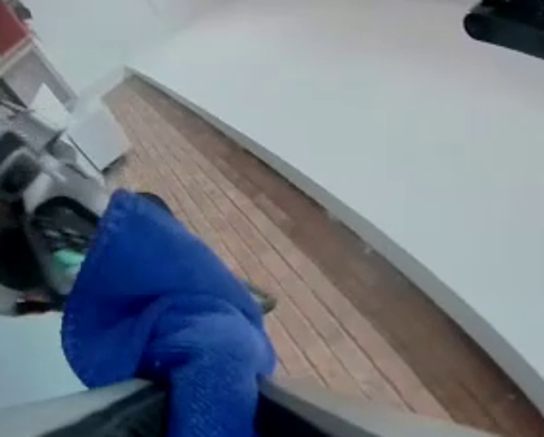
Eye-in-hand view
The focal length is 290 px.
Tell me if pixel (339,147) is beyond 1400 millimeters from the camera.
no
Pixel (318,108) is how far from the camera (millimetres)? Leave out the unit.
1075
Please report the distance between the lens and pixel (206,174). In millimetres, please. Leave out the unit.
1255
Estimate depth: pixel (191,295). In millimetres, please. Leave out the unit.
102
Range to pixel (272,197) (millimetres)? Leave out the unit.
1041
